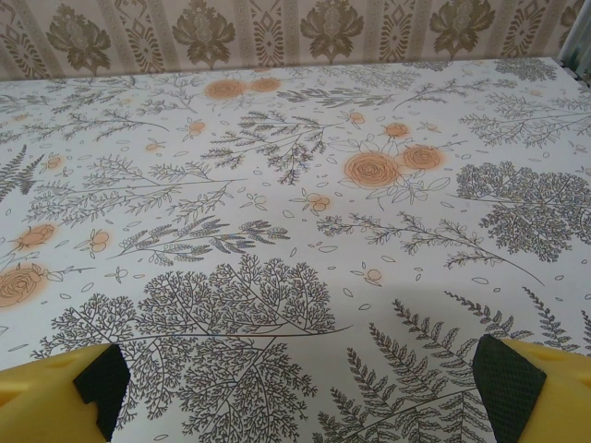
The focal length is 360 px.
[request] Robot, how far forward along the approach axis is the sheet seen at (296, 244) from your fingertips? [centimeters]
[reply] That'd be 12.8 cm.
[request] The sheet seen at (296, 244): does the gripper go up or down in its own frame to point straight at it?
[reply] Move the gripper down.
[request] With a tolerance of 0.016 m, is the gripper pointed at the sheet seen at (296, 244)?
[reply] no
